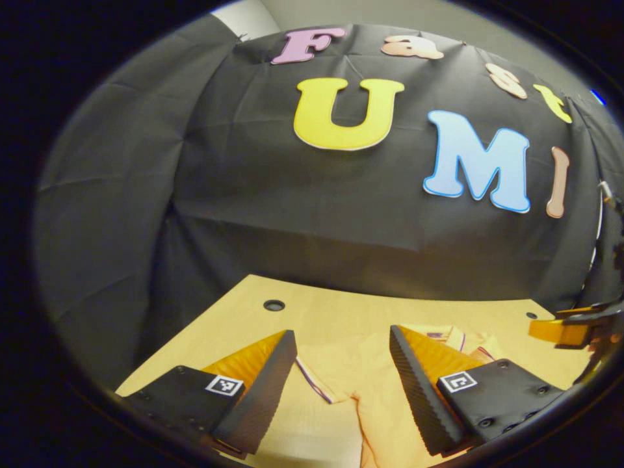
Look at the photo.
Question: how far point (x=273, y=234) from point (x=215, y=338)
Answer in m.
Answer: 0.406 metres

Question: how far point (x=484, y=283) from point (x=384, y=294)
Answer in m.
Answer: 0.381 metres

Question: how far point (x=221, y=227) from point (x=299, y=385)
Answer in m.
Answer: 0.623 metres

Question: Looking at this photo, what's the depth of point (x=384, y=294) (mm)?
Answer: 614 millimetres

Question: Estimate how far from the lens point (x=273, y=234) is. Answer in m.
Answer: 0.661 metres

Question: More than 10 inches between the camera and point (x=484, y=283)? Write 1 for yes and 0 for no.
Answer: 1

